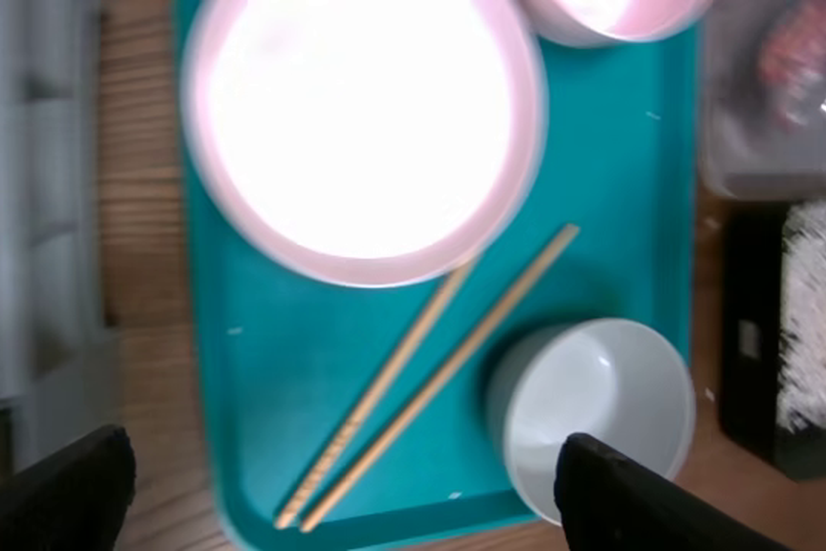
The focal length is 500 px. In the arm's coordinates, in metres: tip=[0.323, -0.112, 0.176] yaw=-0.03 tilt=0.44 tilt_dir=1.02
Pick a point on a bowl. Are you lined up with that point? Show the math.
Bowl: pixel (592, 377)
Where the gripper would land: (268, 313)
Error right in the picture ≈ 0.205 m
Error up in the picture ≈ -0.045 m
Picture right, in the arm's axes = (cos(yaw), sin(yaw)) = (cos(-0.03), sin(-0.03)) = (1.000, -0.030)
Picture up, in the arm's axes = (-sin(yaw), cos(yaw)) = (0.030, 1.000)
Move = error right * picture right + error up * picture up = 0.205 * (1.000, -0.030) + (-0.045) * (0.030, 1.000) = (0.204, -0.051) m
New position = tip + move = (0.323, -0.112) + (0.204, -0.051) = (0.527, -0.163) m
Length of the move = sqrt(0.204^2 + (-0.051)^2) = 0.210 m
Lined up (within 0.02 m)? 0.210 >= 0.02, so no
